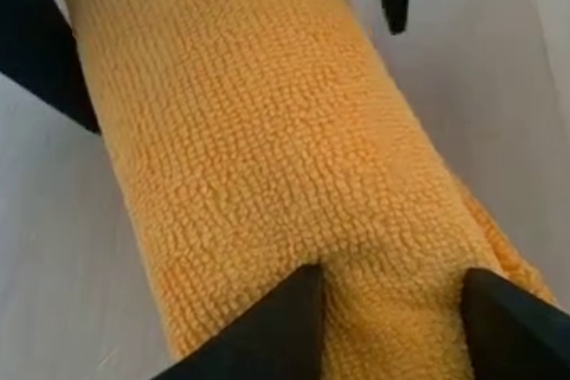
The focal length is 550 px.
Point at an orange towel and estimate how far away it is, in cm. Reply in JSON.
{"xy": [283, 172], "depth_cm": 10.9}
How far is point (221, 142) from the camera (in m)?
0.11
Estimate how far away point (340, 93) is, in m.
0.12
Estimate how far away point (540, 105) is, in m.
0.14
